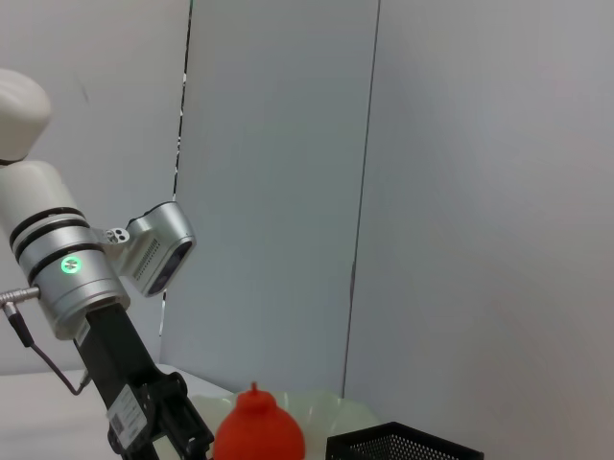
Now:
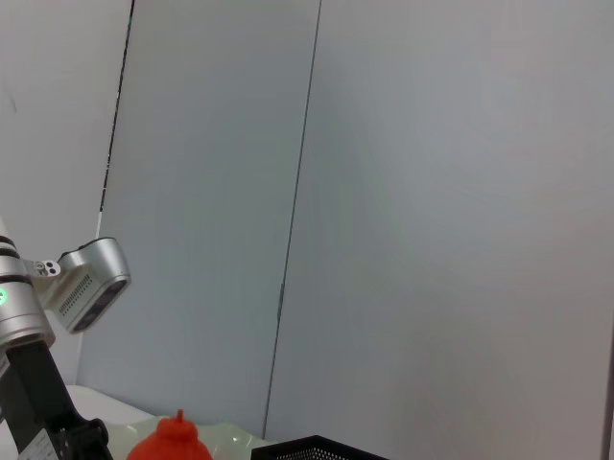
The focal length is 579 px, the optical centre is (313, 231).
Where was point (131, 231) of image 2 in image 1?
[203, 211]
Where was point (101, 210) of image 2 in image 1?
[174, 192]
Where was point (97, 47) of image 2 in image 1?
[161, 29]
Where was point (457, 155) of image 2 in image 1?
[538, 117]
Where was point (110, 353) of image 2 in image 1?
[190, 330]
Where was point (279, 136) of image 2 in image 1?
[344, 108]
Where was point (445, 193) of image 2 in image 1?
[526, 158]
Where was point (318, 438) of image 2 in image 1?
[396, 425]
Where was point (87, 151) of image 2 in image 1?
[158, 135]
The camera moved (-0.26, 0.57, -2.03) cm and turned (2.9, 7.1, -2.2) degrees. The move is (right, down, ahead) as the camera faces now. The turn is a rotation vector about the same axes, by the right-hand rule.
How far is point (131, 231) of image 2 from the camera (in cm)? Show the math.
Same point in image 1: (203, 211)
Lens distortion: small
Corrected for the turn = (203, 211) rotated by (-2.9, -7.1, 2.2) degrees = (127, 234)
Parallax in x = 127 - 131 = -4 px, too small to triangulate
Depth ≈ 96.8 cm
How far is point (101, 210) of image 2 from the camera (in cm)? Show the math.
Same point in image 1: (174, 192)
Lens distortion: small
Corrected for the turn = (174, 192) rotated by (-2.9, -7.1, 2.2) degrees = (97, 214)
Parallax in x = 97 - 101 = -4 px, too small to triangulate
Depth ≈ 101.8 cm
